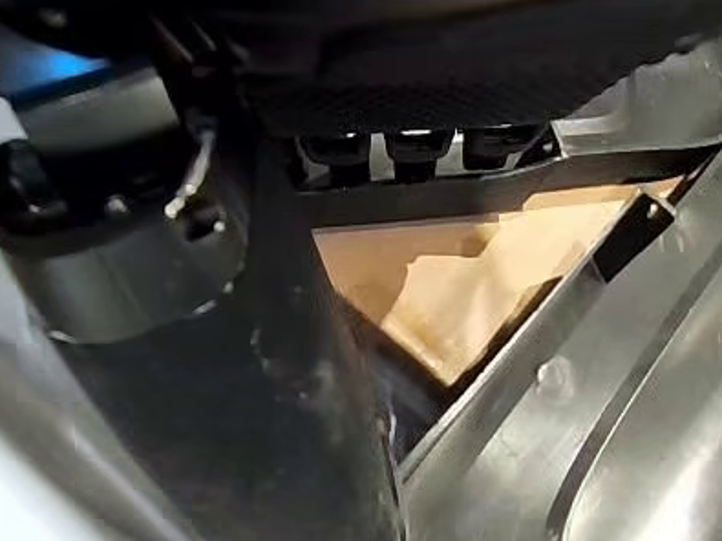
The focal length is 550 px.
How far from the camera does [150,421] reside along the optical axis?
0.202 feet

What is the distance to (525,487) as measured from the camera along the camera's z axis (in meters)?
0.149

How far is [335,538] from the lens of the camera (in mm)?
80

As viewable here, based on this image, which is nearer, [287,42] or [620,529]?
[287,42]

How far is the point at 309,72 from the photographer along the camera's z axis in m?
0.062

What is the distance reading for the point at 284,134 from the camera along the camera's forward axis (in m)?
0.076

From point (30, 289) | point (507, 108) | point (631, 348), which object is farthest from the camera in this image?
point (631, 348)

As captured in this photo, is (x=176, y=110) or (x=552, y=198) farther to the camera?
(x=552, y=198)

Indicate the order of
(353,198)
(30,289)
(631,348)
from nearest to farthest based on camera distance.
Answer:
(30,289) < (353,198) < (631,348)

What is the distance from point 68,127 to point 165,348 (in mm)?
23

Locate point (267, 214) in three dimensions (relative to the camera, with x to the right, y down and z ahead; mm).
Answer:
(-10, -6, 63)

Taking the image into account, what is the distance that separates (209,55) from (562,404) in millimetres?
139

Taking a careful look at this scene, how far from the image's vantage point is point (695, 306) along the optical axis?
180 millimetres

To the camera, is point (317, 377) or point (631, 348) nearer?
point (317, 377)

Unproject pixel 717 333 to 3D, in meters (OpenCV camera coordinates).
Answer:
(0.115, 0.021, 0.176)

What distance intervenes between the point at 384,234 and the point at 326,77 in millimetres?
108

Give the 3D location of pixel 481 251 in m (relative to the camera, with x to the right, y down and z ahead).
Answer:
(0.037, -0.005, 0.169)

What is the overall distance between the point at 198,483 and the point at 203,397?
1.4 cm

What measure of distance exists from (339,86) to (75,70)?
1.04 inches

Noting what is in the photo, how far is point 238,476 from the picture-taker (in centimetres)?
6.8

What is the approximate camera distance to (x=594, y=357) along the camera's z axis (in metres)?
0.167

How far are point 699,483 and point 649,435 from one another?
19 mm

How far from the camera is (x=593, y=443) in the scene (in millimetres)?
155
